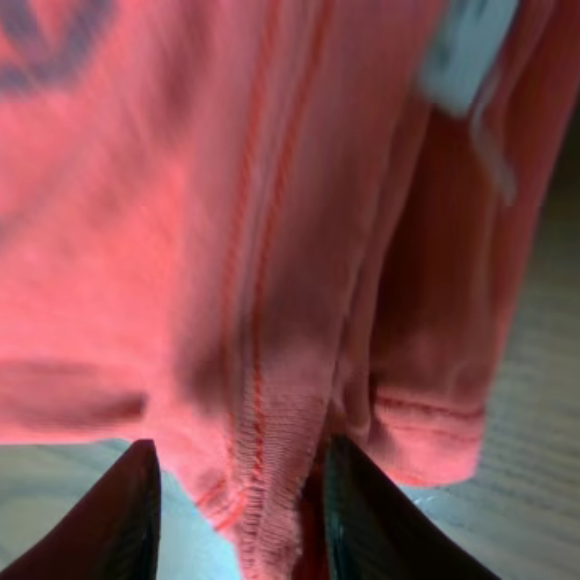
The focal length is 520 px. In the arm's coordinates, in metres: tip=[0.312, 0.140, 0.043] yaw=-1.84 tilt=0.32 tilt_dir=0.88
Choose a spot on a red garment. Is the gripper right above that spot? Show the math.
Red garment: at (126, 219)
Going straight down, the gripper lands at: (296, 356)
Gap right in the picture ≈ -0.046 m
Gap up in the picture ≈ 0.036 m
Picture right, in the arm's axes = (cos(yaw), sin(yaw)) = (cos(-1.84), sin(-1.84)) = (-0.266, -0.964)
Picture up, in the arm's axes = (-sin(yaw), cos(yaw)) = (0.964, -0.266)
Move = gap right · picture right + gap up · picture up = -0.046 · (-0.266, -0.964) + 0.036 · (0.964, -0.266) = (0.047, 0.035) m
Goal = tip + move = (0.312, 0.140) + (0.047, 0.035) = (0.359, 0.175) m
Length of the move = √(0.047² + 0.035²) = 0.059 m
Lined up (within 0.02 m)? 0.059 ≥ 0.02, so no
